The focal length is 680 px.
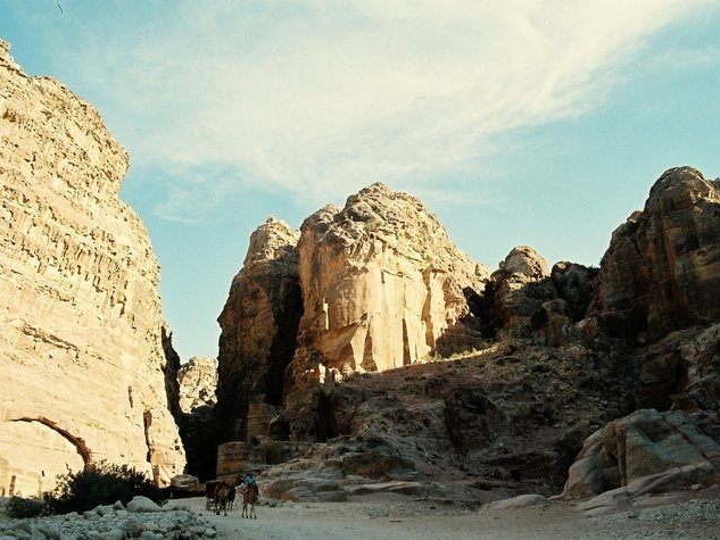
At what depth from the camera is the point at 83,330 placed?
43.0 meters

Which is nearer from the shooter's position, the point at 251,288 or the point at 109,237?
the point at 109,237

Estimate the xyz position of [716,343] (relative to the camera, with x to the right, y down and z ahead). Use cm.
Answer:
(1768, 367, 3354)

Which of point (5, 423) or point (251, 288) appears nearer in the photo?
point (5, 423)

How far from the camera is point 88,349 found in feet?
139

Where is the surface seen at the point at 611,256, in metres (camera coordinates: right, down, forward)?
(17.54, -0.95, 47.16)

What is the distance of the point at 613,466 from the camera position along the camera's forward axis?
23.9 metres

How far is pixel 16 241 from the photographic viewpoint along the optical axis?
40013 millimetres

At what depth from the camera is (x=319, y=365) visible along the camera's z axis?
148 feet

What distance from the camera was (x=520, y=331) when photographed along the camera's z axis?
164 feet

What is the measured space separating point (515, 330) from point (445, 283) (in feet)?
23.1

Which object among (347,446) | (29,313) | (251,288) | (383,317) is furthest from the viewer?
(251,288)

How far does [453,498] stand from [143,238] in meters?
38.2

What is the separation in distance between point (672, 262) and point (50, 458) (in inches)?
1515

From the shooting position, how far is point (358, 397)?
40220 millimetres

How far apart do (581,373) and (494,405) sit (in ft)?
21.6

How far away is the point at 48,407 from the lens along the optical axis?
3746 centimetres

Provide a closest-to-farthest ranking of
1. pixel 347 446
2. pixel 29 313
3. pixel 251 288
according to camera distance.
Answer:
pixel 347 446 → pixel 29 313 → pixel 251 288

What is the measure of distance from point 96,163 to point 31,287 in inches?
570

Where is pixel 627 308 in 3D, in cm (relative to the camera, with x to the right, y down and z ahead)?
(1769, 256, 4472)

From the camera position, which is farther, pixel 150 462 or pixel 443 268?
pixel 443 268

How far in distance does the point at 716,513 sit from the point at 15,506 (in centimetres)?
1884

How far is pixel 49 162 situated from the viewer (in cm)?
4495
